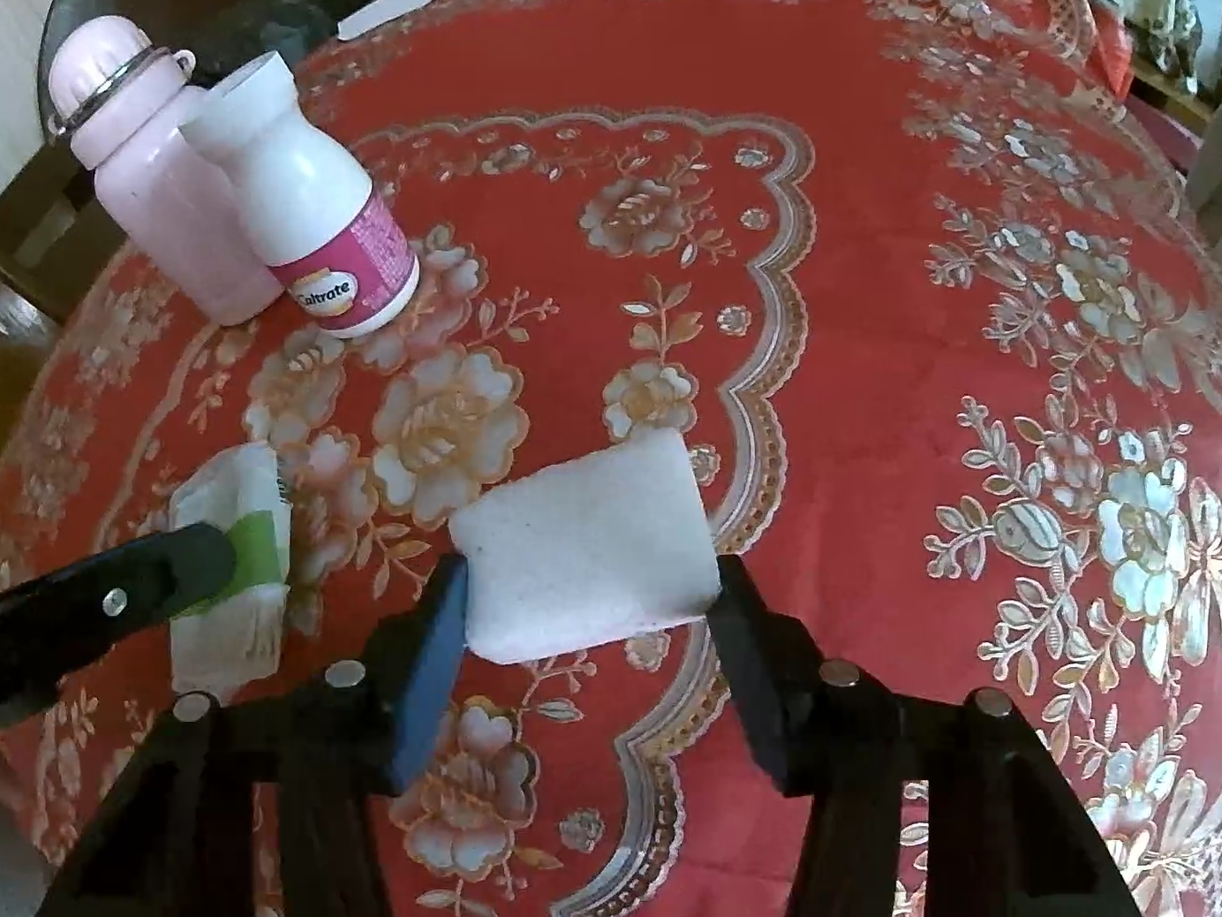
Would nudging the pale pink flask rightward in the camera's view give it more room from the white foam block at (592, 550)? -> no
In the picture, if the pale pink flask slid a little to the right, would the sideways gap between the pale pink flask and the white foam block at (592, 550) widen? -> no
If a depth map placed the white foam block at (592, 550) at the distance where the pale pink flask really is, would the mapped distance for the white foam block at (592, 550) be too low or too high? -> too high
